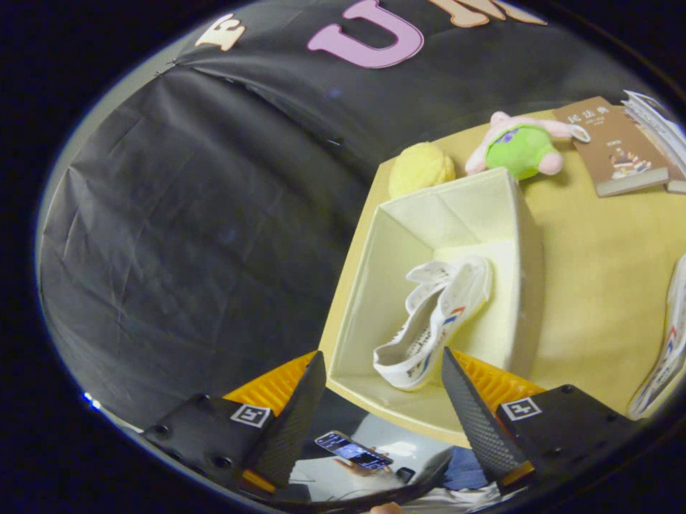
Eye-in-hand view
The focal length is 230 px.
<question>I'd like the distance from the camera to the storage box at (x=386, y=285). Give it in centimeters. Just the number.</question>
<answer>31.5</answer>
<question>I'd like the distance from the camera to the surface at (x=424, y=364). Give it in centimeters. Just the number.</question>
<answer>21.5</answer>
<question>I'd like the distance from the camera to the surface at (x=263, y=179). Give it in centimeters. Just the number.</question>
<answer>73.4</answer>
